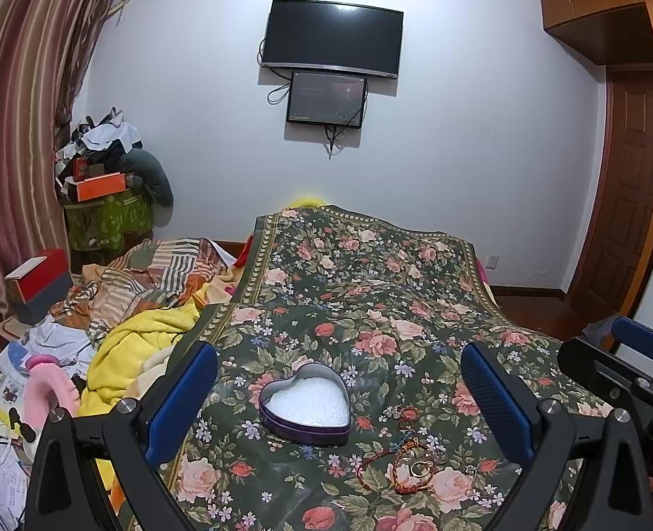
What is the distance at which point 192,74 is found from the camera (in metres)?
1.255

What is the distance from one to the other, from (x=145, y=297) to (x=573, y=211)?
2.539m

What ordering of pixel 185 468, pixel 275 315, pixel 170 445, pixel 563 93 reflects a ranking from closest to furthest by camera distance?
pixel 170 445 < pixel 185 468 < pixel 275 315 < pixel 563 93

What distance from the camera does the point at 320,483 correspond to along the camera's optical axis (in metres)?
0.207

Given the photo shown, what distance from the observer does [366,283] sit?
675mm

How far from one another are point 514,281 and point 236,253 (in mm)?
1858

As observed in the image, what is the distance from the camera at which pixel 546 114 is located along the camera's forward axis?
1.308 meters

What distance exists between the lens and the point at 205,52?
3.960 ft

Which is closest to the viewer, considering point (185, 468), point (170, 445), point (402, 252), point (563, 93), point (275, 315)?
point (170, 445)

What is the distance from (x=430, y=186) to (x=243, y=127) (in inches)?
42.73

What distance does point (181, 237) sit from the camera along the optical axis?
5.388 ft

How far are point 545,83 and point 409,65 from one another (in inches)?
38.88

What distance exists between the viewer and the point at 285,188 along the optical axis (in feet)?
5.073

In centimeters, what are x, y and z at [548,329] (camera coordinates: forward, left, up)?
(145.5, -142.7, -42.3)

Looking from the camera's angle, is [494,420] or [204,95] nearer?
[494,420]

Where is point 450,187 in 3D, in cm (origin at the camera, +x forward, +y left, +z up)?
(153.4, -71.2, 45.0)

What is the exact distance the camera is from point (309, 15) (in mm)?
1098

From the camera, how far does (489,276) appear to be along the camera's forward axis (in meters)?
1.774

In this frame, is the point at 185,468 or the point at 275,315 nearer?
the point at 185,468

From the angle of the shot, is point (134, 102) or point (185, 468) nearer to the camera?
point (185, 468)

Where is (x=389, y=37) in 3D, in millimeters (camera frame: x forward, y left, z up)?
(1147, -313, 1174)

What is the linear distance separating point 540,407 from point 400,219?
1.626 m

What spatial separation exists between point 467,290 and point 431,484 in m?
0.690
